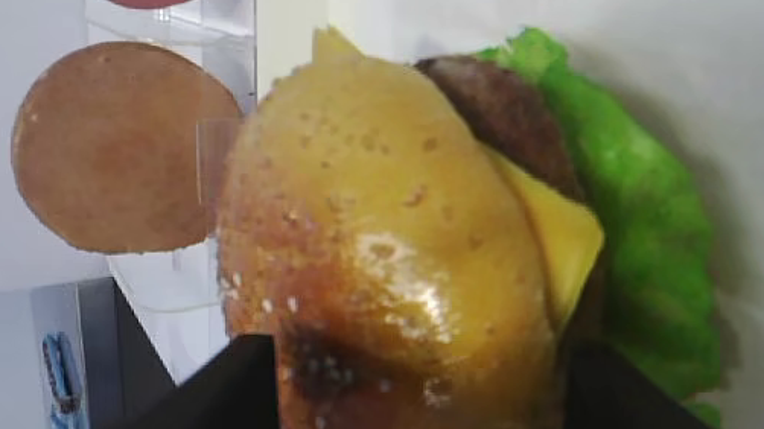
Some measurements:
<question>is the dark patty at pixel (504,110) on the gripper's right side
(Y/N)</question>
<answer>Y</answer>
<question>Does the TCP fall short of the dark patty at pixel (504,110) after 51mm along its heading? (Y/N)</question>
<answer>N</answer>
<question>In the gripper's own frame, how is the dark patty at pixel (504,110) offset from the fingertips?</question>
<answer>right 14mm / up 38mm / forward 30mm</answer>
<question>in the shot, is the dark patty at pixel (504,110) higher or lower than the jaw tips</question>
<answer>higher</answer>
